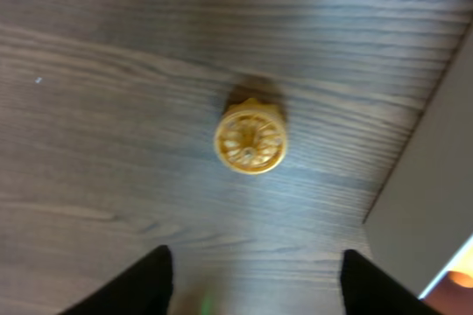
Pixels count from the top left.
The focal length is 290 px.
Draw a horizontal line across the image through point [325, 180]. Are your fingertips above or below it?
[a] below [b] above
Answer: [a] below
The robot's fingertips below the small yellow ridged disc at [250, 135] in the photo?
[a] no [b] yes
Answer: [b] yes
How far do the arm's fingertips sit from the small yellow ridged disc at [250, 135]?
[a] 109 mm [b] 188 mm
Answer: [a] 109 mm
